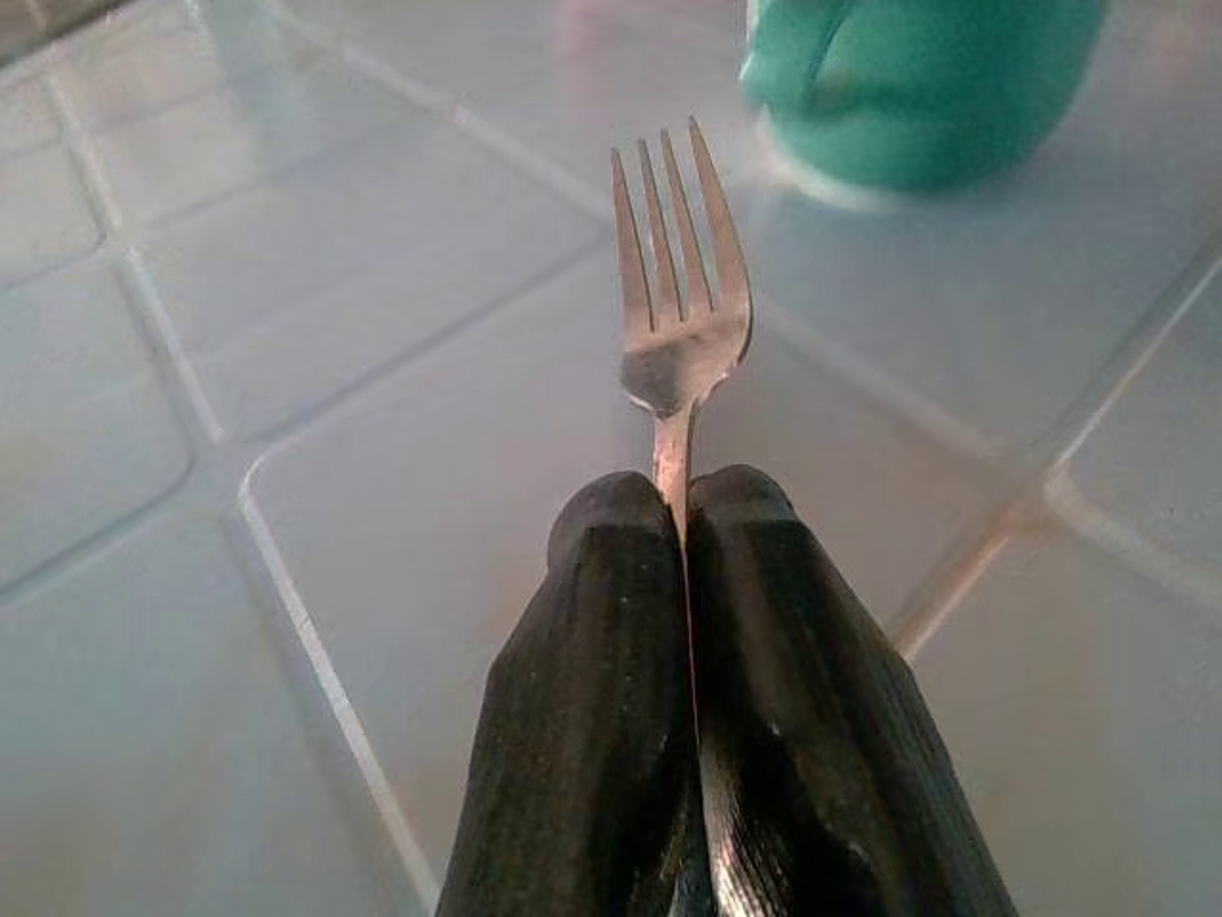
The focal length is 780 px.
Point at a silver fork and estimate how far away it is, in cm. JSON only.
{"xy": [684, 339], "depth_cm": 13.6}
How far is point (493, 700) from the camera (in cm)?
6.8
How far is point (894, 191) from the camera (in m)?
0.173
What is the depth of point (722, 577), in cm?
7.3
